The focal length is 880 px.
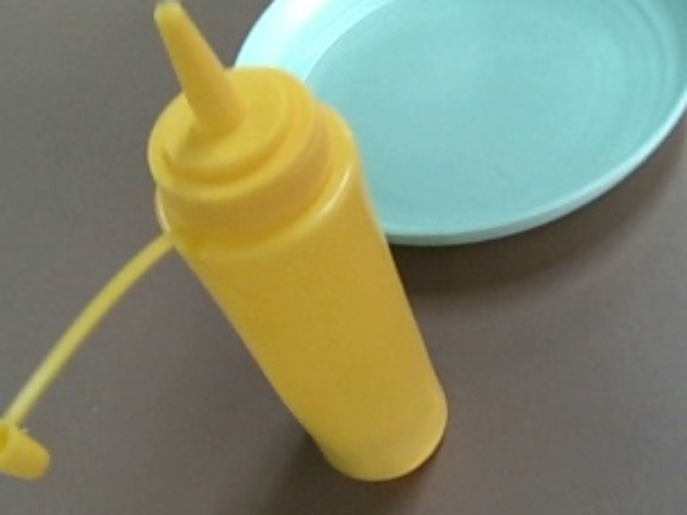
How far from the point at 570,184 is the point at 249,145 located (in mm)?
181

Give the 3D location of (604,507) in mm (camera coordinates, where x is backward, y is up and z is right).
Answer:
(-264, -78, 81)

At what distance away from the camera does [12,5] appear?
0.531 m

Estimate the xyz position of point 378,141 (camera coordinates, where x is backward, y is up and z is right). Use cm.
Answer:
(-37.4, 4.9, 1.5)

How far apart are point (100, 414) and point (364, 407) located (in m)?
0.132

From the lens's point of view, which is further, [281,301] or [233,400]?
[233,400]

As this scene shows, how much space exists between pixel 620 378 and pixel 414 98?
0.523ft

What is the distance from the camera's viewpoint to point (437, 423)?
0.282 metres

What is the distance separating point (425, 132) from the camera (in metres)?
0.372

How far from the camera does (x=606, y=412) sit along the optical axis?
0.283 meters

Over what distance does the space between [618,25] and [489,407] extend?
0.185 meters

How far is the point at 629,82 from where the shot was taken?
35.6cm

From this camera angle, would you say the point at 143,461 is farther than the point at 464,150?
No

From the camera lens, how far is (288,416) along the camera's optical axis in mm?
314

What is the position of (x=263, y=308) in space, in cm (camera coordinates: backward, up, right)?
(-20.6, -1.2, -1.9)

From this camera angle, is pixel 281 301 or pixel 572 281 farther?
pixel 572 281

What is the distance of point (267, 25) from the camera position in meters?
0.411

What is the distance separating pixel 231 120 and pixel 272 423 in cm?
16.0

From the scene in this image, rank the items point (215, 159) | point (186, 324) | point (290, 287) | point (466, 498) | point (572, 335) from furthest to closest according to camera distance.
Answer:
point (186, 324), point (572, 335), point (466, 498), point (290, 287), point (215, 159)

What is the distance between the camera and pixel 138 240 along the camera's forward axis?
387 mm

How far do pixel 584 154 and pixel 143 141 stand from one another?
209 millimetres

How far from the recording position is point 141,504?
30.8 centimetres

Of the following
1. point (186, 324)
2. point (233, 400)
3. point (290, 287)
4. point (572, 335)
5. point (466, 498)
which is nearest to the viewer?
point (290, 287)
